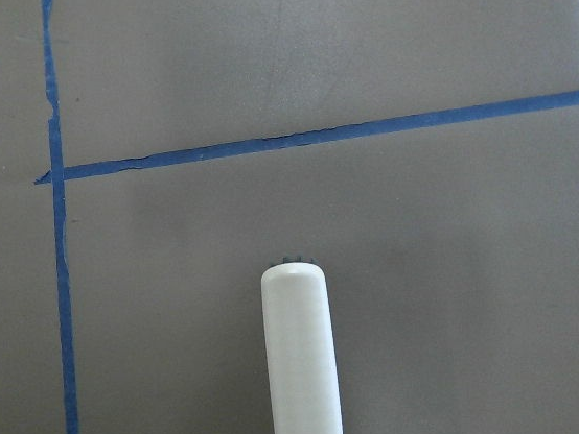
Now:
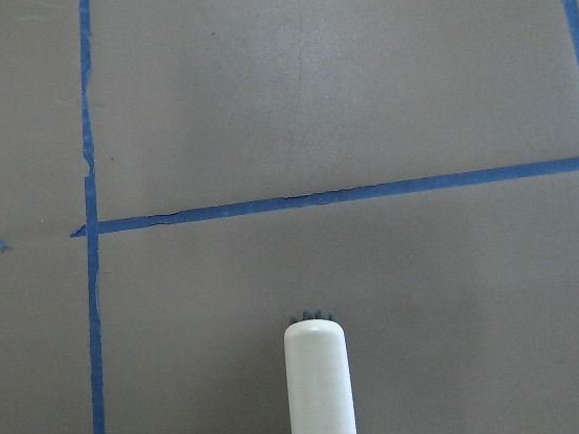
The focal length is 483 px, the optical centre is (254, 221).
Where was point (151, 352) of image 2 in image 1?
[122, 303]
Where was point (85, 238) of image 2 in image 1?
[50, 185]
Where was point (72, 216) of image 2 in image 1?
[36, 162]
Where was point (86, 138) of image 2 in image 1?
[49, 77]
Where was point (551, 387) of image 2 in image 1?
[542, 332]
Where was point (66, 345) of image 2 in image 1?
[33, 298]
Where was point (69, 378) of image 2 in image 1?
[37, 332]
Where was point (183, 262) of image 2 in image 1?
[155, 209]
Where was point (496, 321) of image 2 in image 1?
[487, 265]
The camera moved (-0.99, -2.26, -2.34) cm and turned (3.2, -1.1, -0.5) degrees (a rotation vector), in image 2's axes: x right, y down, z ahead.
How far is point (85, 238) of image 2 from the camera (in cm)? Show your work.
Match in image 1: (50, 185)
Lens distortion: small
Without the rotation = (50, 185) rotated by (-3.2, 1.1, 0.5) degrees = (62, 210)
Parallax in y = 210 - 238 = -28 px
Pixels from centre = 210 - 221 = -11 px
Depth = (focal length * move down - pixels from centre * move ahead) / parallax = (483 * (-2.26) - (-11) * (-2.34)) / (-28) = (-1091.58 - 25.74) / (-28) = -1117.32 / (-28) = 39.9 cm
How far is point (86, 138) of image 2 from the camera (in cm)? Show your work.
Match in image 1: (49, 77)
Lens distortion: small
Without the rotation = (49, 77) rotated by (-3.2, 1.1, 0.5) degrees = (64, 105)
Parallax in y = 105 - 138 = -33 px
Pixels from centre = 105 - 221 = -116 px
Depth = (focal length * move down - pixels from centre * move ahead) / parallax = (483 * (-2.26) - (-116) * (-2.34)) / (-33) = (-1091.58 - 271.44) / (-33) = -1363.02 / (-33) = 41.3 cm
